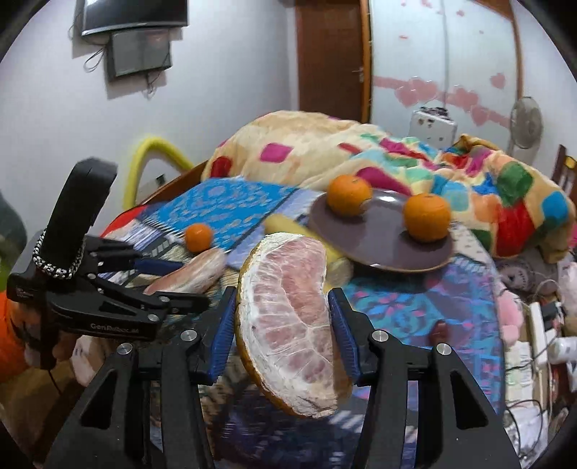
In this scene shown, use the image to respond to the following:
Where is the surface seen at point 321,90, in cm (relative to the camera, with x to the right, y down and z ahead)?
(47.5, -180.1, 224.4)

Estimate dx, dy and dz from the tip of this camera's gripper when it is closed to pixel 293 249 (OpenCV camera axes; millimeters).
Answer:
(6, -30, 5)

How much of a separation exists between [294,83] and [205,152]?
169.5cm

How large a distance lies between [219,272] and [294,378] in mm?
149

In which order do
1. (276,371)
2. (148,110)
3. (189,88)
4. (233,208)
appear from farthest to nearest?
(189,88) → (148,110) → (233,208) → (276,371)

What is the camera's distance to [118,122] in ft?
2.727

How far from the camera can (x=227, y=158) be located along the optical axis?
0.723 metres

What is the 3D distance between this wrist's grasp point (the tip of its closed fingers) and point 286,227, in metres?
0.119

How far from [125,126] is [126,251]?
1186 millimetres

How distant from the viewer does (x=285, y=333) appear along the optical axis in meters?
0.096

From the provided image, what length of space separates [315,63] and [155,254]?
2.830 meters

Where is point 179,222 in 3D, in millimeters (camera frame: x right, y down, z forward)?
(-156, -25, 315)

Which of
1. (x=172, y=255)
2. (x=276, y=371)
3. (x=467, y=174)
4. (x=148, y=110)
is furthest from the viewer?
(x=148, y=110)

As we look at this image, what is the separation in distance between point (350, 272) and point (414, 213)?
115 mm

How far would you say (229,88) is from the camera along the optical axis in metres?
1.508

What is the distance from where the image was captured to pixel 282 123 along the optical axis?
0.735 m

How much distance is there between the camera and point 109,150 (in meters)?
0.848

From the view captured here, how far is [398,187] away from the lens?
1.436ft

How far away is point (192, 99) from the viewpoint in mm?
1237

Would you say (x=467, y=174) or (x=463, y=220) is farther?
(x=467, y=174)

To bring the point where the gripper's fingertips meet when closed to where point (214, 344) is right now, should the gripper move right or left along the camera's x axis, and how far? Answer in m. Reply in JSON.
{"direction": "left", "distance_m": 0.026}

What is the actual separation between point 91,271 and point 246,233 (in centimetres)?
19.5

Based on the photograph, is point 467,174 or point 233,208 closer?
point 233,208

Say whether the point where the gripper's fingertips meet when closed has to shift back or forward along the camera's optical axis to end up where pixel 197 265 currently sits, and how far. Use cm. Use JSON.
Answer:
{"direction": "forward", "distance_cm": 7.8}

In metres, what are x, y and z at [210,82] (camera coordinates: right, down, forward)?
(-0.534, -1.178, 1.310)

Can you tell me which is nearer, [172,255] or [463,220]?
[172,255]

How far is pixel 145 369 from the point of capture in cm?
6.0
